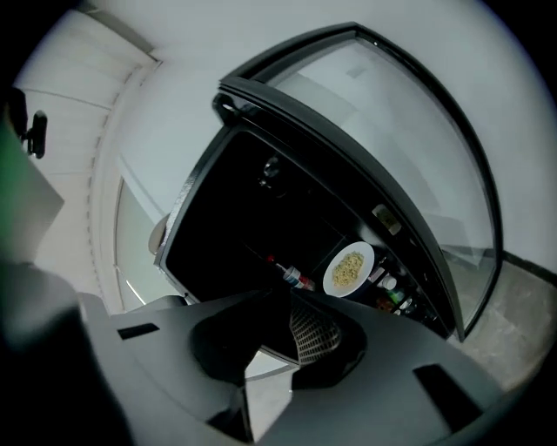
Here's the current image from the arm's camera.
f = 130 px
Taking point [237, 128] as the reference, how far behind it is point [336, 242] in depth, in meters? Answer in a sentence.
Depth difference is 0.304 m.
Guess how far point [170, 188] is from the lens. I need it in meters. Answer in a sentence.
Point [170, 188] sits about 0.522 m away.
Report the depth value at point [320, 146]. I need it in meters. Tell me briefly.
0.118 m.
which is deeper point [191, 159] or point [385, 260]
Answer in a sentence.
I'd go with point [191, 159].
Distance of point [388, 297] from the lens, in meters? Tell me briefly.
Around 0.412 m.
